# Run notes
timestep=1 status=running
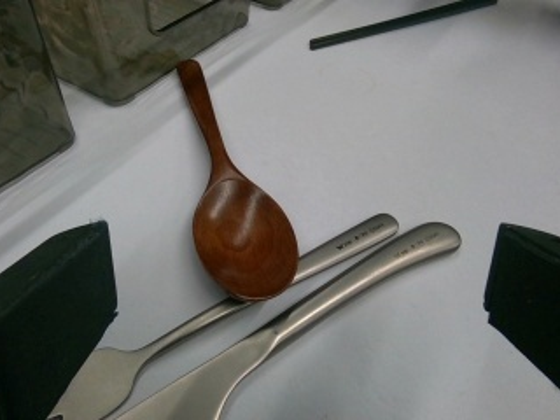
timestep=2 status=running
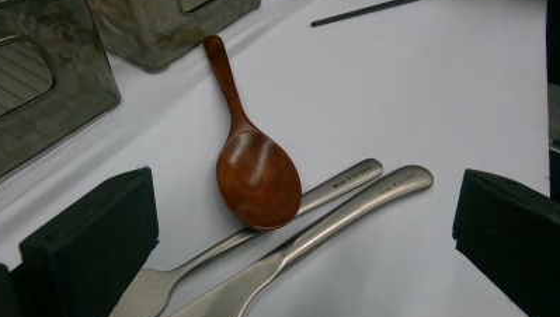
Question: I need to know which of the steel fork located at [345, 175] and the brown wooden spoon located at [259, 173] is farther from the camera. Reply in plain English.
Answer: The steel fork is farther.

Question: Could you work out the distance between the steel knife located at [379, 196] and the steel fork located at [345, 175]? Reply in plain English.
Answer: It's about 2.2 centimeters.

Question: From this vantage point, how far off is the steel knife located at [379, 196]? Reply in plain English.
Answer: It's 16.8 centimeters away.

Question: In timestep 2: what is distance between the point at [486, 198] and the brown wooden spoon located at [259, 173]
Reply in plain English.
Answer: Roughly 10.1 centimeters in a straight line.

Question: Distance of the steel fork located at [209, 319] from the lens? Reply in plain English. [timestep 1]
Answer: It's 14.8 centimeters away.

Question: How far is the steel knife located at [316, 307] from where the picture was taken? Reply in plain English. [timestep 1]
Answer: Estimated at 15.4 centimeters.

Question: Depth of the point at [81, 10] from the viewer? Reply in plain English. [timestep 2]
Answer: That's 15.5 centimeters.

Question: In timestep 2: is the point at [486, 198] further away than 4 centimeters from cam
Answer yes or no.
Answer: yes

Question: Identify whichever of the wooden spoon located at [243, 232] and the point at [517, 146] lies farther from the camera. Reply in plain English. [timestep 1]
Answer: The point at [517, 146] is farther.

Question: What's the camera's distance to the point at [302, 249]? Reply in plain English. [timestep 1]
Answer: Depth: 17.5 centimeters.

